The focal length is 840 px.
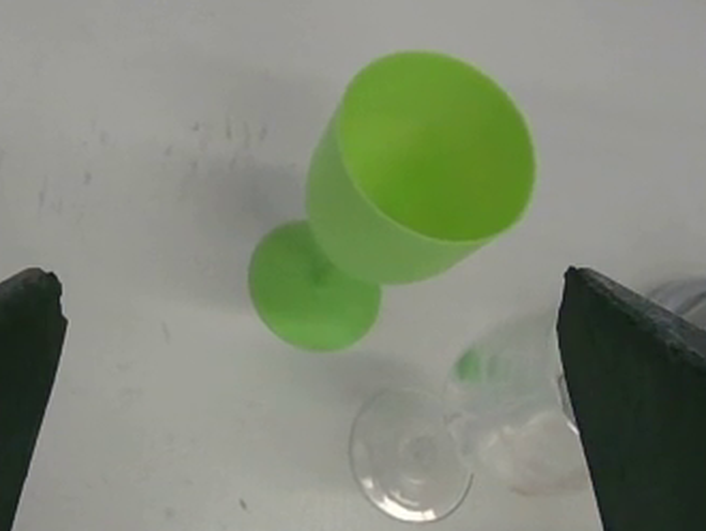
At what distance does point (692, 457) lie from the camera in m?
0.101

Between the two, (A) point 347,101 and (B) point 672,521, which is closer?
(B) point 672,521

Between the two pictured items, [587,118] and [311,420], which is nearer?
[311,420]

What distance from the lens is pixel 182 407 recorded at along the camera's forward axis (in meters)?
0.417

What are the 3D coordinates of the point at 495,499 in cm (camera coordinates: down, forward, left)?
(12.1, 45.5, -7.4)

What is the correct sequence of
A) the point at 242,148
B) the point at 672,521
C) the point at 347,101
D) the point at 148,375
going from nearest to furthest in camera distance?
1. the point at 672,521
2. the point at 347,101
3. the point at 148,375
4. the point at 242,148

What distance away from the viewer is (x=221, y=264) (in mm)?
450

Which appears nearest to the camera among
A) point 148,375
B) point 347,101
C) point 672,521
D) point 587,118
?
point 672,521

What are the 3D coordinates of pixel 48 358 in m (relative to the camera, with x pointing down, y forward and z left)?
(0.016, 0.142, 0.052)

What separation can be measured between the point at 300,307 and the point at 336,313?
0.020 metres

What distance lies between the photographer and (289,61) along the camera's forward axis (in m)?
0.512

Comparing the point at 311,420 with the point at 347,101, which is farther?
the point at 311,420

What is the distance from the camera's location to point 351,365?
1.492 ft

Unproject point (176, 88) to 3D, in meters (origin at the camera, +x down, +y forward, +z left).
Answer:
(-0.103, 0.479, 0.103)

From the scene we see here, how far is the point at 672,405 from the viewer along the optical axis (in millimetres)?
105

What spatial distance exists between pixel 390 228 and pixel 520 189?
62 millimetres

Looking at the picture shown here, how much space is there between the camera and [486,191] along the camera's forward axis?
0.350m

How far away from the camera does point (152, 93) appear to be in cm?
47.2

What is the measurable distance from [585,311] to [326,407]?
314mm

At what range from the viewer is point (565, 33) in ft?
1.973

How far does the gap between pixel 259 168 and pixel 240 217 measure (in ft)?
0.112

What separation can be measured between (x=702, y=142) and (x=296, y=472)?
0.384m

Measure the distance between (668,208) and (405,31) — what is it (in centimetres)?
21.3
